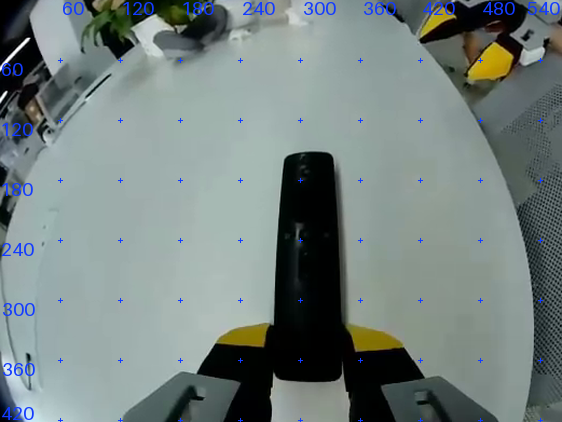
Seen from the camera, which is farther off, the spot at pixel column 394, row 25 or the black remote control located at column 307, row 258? spot at pixel column 394, row 25
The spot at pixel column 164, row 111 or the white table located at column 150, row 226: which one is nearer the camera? white table located at column 150, row 226
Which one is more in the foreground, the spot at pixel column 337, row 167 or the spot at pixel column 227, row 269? spot at pixel column 227, row 269
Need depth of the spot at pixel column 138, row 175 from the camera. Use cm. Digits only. 21.4
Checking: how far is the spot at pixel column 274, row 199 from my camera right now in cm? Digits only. 17.0
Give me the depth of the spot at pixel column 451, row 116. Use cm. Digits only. 18.8
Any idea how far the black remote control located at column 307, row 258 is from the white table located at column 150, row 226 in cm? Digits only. 14.5
